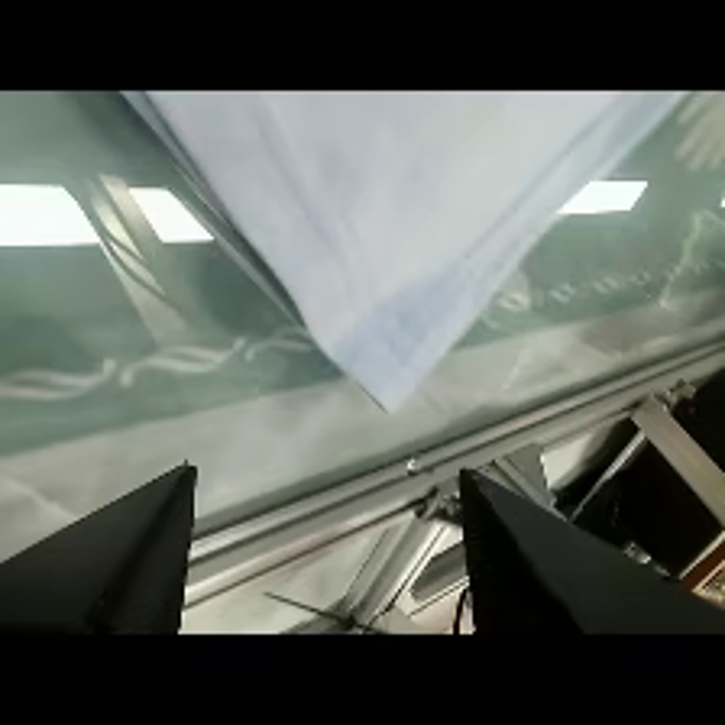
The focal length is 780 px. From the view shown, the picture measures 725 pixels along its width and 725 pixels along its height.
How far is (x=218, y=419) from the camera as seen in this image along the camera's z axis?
0.229 meters

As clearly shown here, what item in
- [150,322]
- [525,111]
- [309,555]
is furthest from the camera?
[309,555]

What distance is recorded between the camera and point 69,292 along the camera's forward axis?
6.18 inches

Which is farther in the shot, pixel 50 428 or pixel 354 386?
pixel 354 386

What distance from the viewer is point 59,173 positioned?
5.41 inches

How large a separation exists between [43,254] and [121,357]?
0.041 meters

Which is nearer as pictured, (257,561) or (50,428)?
(50,428)

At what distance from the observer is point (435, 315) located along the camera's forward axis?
263mm

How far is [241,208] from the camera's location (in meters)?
0.173

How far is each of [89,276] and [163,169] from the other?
27 millimetres

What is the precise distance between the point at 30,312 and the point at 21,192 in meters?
0.026

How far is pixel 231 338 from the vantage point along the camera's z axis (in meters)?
0.207

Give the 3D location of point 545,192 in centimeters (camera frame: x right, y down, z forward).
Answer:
(6.9, -6.1, 25.9)

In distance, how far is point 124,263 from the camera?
165 millimetres

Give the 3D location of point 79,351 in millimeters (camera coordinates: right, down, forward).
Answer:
(-58, -5, 174)

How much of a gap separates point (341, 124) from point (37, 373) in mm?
88

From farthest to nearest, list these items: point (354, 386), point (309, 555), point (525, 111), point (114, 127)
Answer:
1. point (309, 555)
2. point (354, 386)
3. point (525, 111)
4. point (114, 127)

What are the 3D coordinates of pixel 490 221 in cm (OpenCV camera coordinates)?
(4.9, -4.9, 24.9)

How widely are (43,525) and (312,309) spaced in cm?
9.3

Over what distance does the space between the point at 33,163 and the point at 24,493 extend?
95mm

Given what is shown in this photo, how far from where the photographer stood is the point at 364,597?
18.52 inches

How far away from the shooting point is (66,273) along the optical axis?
0.153m

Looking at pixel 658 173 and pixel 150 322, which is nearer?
pixel 150 322
